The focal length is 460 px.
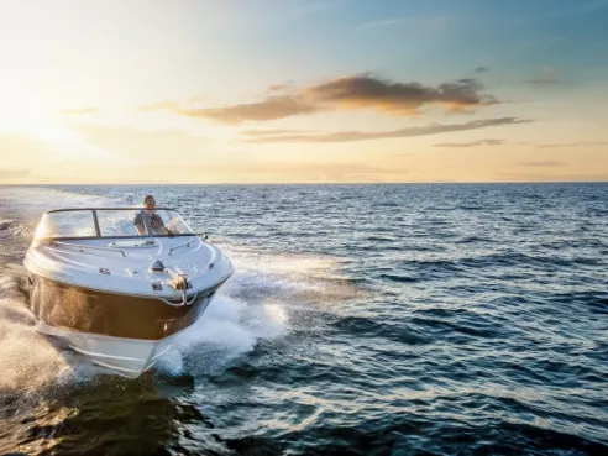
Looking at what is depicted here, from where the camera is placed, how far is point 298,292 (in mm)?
15061

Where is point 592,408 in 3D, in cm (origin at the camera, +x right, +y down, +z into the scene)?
(495, 310, 815)

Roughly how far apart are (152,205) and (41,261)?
293 centimetres

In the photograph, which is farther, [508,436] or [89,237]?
[89,237]

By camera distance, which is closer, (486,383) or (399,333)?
(486,383)

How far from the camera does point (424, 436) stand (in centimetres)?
713

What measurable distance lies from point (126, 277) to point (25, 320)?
5159 mm

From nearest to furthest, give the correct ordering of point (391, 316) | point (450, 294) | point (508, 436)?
point (508, 436)
point (391, 316)
point (450, 294)

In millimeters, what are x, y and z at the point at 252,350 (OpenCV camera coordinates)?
(-1127, 2674, 10005)

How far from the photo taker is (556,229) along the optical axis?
36.8 meters

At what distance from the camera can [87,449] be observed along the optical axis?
6.39 meters

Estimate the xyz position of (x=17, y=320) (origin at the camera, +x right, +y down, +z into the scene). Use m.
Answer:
(-7.15, 2.32, 11.18)

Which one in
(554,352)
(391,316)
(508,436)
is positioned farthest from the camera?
(391,316)

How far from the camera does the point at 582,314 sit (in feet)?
45.3

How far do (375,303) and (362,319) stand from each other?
5.63 feet

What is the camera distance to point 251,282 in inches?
639

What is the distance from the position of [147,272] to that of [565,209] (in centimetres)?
6451

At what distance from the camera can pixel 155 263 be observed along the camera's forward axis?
8.55 m

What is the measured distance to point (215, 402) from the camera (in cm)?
787

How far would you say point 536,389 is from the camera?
28.9ft

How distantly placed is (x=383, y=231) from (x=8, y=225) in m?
25.8

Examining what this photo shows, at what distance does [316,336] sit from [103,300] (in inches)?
201

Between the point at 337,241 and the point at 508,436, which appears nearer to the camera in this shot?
the point at 508,436
